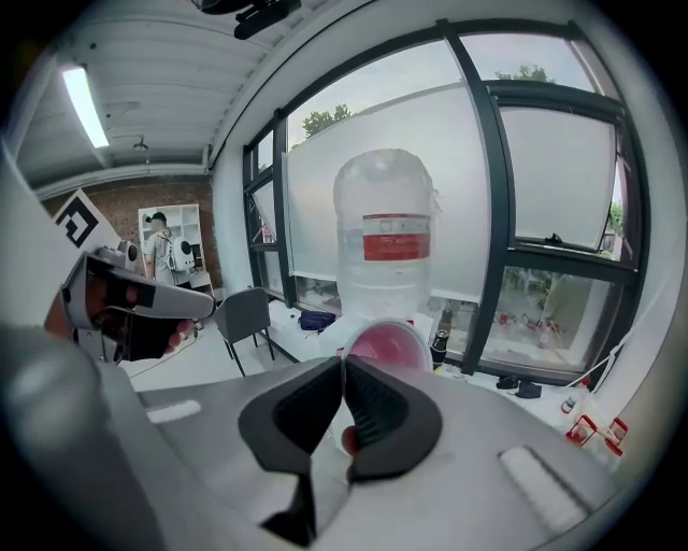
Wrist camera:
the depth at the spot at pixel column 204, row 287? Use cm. It's about 223.1 centimeters away.
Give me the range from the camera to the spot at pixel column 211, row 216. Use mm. Depth: 2311 millimeters.
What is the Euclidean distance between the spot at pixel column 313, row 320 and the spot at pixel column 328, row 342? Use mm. Roughly 897 millimeters.
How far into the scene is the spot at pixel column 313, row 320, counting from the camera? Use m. Its depth is about 1.299 meters.
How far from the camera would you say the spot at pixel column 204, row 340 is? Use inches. About 62.7 inches from the camera.
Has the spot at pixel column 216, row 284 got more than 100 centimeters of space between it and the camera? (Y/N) Y
